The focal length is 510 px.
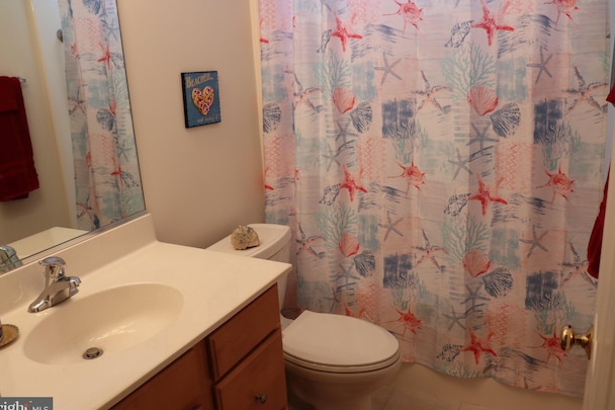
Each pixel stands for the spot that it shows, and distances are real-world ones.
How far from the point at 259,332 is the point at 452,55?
1.18 metres

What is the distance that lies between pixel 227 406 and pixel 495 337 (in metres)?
1.21

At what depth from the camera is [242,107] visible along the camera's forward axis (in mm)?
2170

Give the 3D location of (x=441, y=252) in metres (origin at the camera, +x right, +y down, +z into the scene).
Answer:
(0.53, 0.19, 2.01)

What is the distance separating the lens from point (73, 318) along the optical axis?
1.33 m

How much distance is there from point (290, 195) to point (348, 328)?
26.0 inches

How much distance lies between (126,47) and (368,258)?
4.09 ft

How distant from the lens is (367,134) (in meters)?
2.04

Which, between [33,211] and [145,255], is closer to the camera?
[33,211]

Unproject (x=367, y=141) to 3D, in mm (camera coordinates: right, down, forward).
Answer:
(242, -257, 2043)

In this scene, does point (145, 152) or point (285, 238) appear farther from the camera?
point (285, 238)

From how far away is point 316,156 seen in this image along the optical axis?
2164mm

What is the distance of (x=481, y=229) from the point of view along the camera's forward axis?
6.36 ft

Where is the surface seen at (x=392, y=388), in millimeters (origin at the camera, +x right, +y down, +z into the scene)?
(392, 839, 2329)

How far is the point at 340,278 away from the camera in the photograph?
227 cm

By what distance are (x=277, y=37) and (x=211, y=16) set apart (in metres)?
0.30

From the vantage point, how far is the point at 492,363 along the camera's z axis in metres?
2.09

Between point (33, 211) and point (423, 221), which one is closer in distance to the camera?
point (33, 211)

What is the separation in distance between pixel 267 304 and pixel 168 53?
95 cm

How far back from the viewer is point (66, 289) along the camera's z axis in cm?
134

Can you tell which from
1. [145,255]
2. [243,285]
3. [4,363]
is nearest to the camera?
[4,363]

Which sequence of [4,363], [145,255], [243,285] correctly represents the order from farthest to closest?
[145,255] → [243,285] → [4,363]

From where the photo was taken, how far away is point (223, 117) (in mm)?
2063
